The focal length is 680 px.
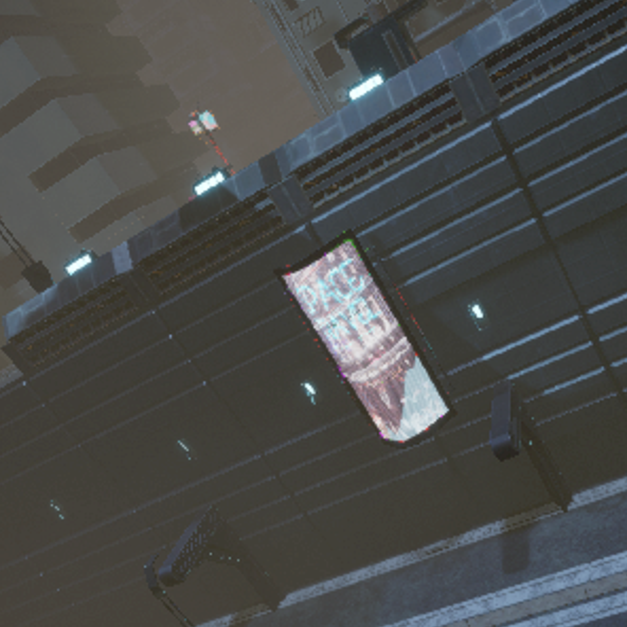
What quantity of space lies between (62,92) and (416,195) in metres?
27.3

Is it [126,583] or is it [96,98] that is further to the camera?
[96,98]

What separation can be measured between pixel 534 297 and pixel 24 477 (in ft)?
66.1

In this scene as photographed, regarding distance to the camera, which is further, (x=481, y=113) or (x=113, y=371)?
(x=113, y=371)

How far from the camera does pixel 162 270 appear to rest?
2302 centimetres

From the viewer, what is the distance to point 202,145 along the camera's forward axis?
48.0 metres

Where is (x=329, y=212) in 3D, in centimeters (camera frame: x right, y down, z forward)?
(59, -277, 2029)

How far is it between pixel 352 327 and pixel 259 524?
354 inches

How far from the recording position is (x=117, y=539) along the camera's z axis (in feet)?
90.4

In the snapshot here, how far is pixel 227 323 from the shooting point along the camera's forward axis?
73.6ft

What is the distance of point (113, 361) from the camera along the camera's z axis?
24.2 meters

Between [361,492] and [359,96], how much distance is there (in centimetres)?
1286

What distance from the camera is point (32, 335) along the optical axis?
25.3 m

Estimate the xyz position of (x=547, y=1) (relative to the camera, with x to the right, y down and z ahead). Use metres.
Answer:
(5.96, -7.72, 17.47)

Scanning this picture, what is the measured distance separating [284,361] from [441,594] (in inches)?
360

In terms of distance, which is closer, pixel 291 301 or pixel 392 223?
pixel 392 223

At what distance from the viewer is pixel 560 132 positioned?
58.1ft

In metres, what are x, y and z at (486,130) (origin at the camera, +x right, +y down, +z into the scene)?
(4.66, -4.76, 18.24)

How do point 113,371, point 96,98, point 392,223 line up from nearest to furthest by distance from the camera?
point 392,223, point 113,371, point 96,98

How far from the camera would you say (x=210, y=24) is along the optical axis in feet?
214

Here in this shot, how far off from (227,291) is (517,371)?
30.7ft

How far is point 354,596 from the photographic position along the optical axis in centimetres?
2343

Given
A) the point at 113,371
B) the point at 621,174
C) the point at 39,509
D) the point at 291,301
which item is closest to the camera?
the point at 621,174
